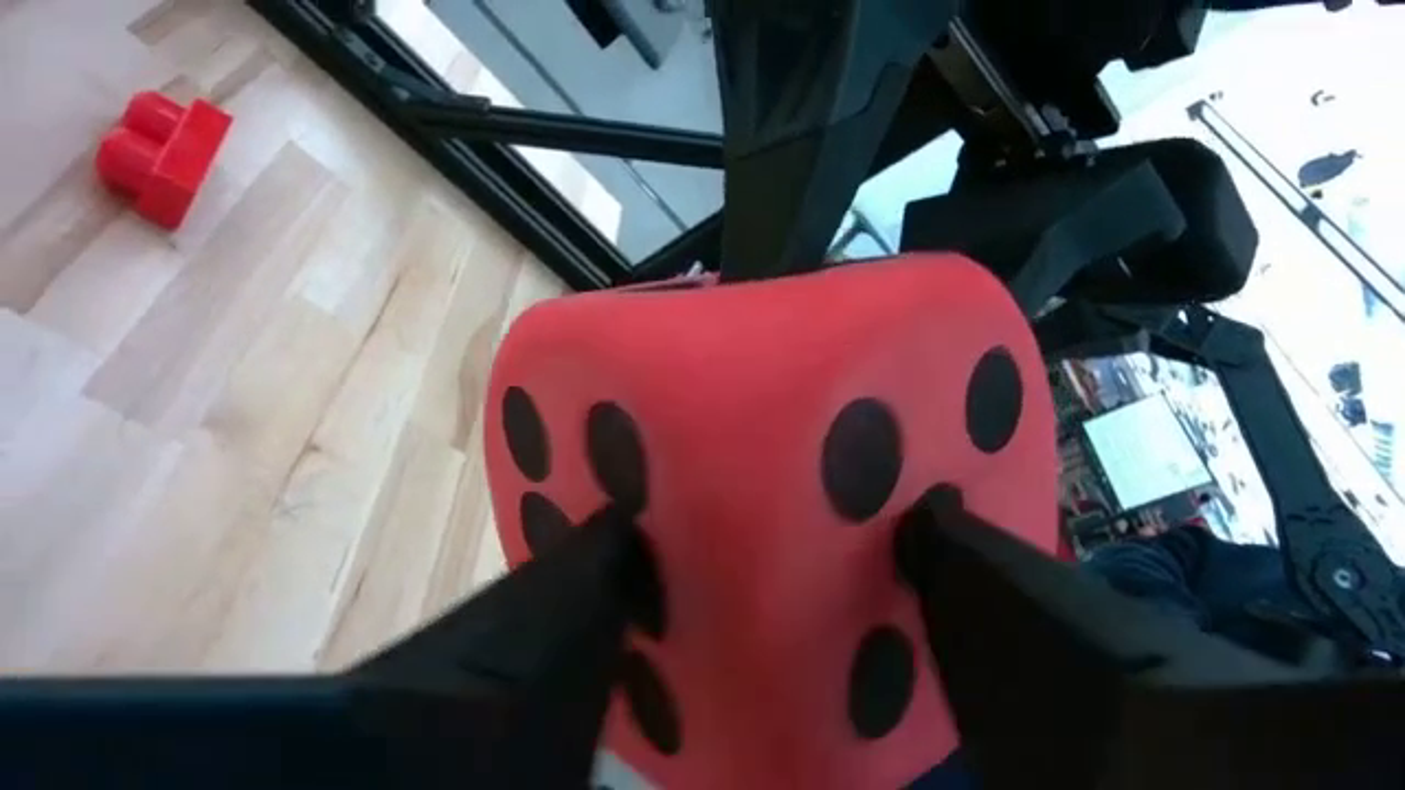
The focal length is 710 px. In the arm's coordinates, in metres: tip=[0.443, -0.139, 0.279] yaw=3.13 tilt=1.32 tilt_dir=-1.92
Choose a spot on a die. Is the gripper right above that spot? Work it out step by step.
Die: at (749, 409)
Going straight down, the gripper lands at: (774, 525)
Error right in the picture ≈ -0.027 m
Error up in the picture ≈ -0.004 m
Picture right, in the arm's axes = (cos(yaw), sin(yaw)) = (cos(3.13), sin(3.13)) = (-1.000, 0.012)
Picture up, in the arm's axes = (-sin(yaw), cos(yaw)) = (-0.012, -1.000)
Move = error right * picture right + error up * picture up = -0.027 * (-1.000, 0.012) + (-0.004) * (-0.012, -1.000) = (0.027, 0.004) m
New position = tip + move = (0.443, -0.139) + (0.027, 0.004) = (0.470, -0.135) m
Distance to move = sqrt(0.027^2 + 0.004^2) = 0.027 m
Lined up (within 0.02 m)? 0.027 >= 0.02, so no
